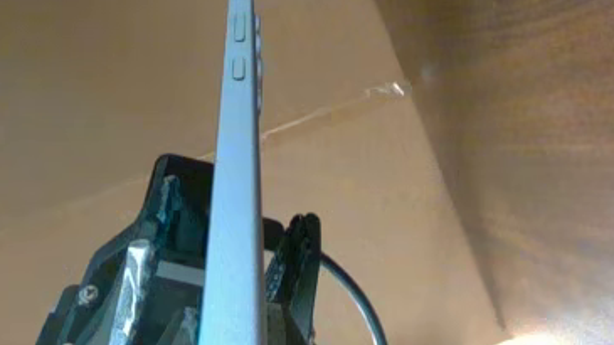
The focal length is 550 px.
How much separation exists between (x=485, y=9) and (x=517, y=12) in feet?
0.16

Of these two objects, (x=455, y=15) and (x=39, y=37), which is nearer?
(x=455, y=15)

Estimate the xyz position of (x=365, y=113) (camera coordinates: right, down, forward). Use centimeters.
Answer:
(8.5, -8.8, 83.3)

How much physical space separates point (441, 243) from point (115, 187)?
0.49 meters

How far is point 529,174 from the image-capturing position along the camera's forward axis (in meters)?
0.59

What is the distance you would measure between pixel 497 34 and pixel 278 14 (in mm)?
377

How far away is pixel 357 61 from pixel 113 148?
0.39 m

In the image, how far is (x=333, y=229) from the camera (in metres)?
0.83

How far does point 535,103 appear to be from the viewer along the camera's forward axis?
51.7 cm

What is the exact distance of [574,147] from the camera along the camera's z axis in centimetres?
48.9

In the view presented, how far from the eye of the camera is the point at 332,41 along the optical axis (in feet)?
2.71

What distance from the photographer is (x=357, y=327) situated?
0.82 metres

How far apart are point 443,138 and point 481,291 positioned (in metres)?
0.24

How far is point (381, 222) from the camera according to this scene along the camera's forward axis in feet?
2.75

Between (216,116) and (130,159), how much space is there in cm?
14.7

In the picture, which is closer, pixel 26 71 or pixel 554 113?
pixel 554 113

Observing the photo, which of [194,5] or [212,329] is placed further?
[194,5]

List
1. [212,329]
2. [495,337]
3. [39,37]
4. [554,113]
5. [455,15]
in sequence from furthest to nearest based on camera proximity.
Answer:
1. [495,337]
2. [39,37]
3. [455,15]
4. [554,113]
5. [212,329]

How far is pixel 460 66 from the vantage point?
2.093 ft

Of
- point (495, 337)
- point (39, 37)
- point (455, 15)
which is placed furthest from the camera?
point (495, 337)

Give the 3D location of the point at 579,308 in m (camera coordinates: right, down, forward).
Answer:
(0.266, 0.134, 0.599)

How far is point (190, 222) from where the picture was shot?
0.22 metres

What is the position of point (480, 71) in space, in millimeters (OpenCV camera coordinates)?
(177, -106, 594)
